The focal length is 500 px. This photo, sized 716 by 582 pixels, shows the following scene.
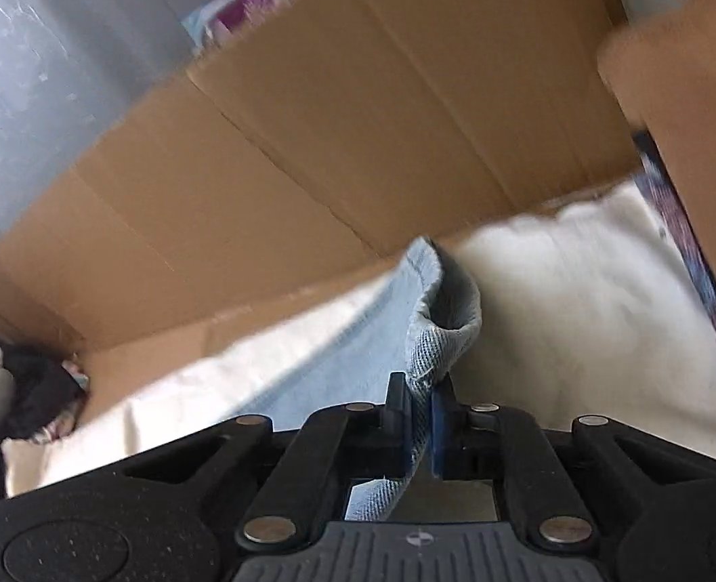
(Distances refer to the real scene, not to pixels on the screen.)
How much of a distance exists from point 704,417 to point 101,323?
0.665 meters

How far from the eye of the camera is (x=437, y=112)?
28.6 cm

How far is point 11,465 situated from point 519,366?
23.89 inches

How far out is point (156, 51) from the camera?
419 mm

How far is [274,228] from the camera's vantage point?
1.325 ft

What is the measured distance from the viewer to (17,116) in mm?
420

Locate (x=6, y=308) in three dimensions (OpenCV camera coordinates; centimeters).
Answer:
(-54.0, 3.3, 63.9)

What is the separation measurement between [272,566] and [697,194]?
6.02 inches

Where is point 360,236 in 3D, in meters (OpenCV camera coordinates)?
(0.002, -0.042, 0.393)

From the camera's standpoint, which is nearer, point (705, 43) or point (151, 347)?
point (705, 43)

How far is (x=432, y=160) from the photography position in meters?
0.320

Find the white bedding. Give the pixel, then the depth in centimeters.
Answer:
(577,293), 25.5 centimeters

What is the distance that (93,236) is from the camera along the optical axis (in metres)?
0.481

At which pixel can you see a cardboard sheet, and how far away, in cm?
(360, 110), 29.2 cm

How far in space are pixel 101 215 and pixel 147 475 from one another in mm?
446

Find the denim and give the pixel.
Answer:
[441,320]

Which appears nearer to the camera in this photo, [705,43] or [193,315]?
[705,43]

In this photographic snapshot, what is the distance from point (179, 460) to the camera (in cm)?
7.8

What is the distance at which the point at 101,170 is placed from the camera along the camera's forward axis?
0.404 metres

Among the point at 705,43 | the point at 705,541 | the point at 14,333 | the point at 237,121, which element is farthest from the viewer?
the point at 14,333
